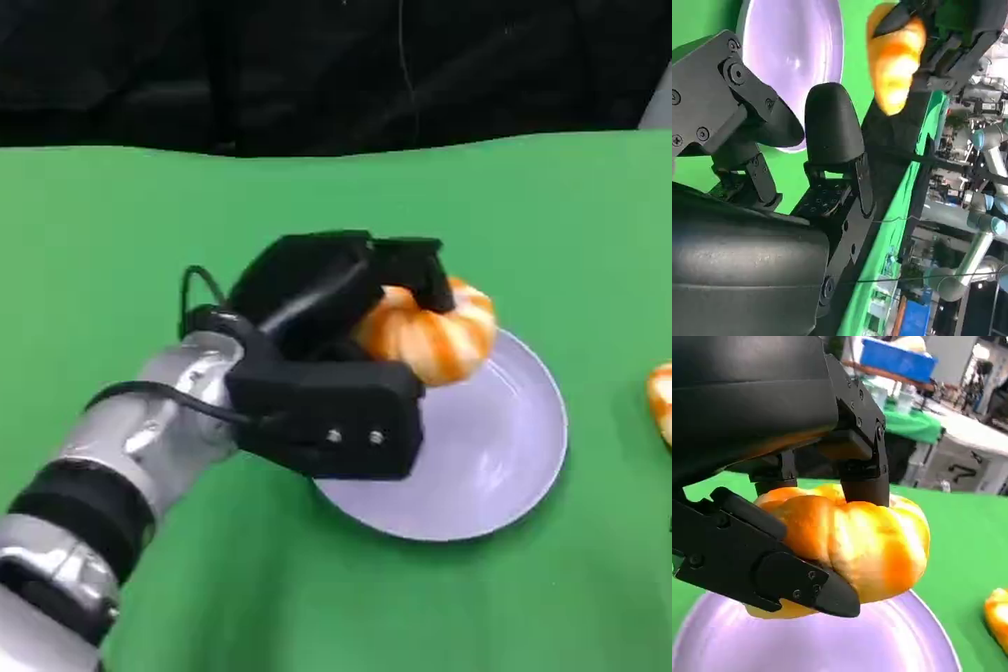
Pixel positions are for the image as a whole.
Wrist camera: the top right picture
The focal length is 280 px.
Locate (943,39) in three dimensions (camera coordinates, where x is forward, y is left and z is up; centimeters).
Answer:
(24.3, -9.0, 11.3)

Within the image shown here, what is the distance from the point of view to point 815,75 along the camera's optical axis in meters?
0.34

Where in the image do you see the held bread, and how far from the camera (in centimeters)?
[895, 60], 22.1 centimeters

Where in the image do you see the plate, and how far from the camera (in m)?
[795, 66], 0.304 m

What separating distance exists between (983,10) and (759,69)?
0.628 feet

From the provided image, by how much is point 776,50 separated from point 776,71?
2.0cm

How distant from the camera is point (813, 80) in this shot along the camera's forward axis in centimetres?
34.4

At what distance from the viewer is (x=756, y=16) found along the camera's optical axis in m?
0.23

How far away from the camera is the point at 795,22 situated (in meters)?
0.28

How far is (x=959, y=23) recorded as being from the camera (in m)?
0.23

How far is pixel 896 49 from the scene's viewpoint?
0.726ft

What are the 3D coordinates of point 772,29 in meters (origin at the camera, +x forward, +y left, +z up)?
(0.257, 0.064, 0.131)

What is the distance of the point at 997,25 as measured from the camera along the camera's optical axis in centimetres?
22.3

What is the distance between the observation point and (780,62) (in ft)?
0.92
